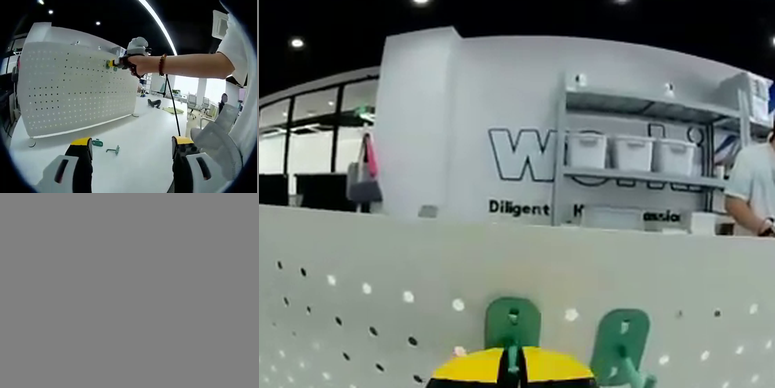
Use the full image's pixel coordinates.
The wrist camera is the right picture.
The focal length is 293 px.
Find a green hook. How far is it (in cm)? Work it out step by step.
Pixel: (512, 324)
Edges: (484, 333), (539, 338)
Apparent size = sqrt((539 - 484)^2 + (338 - 333)^2) = 55 px
Real size ≈ 2.4 cm
Depth = focal length * real size / apparent size = 293 * 2.4 / 55 = 12.8 cm
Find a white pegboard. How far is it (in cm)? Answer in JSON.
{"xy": [315, 313], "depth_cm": 14.4}
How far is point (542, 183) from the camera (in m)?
2.505
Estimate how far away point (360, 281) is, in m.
0.136
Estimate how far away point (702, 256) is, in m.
0.113
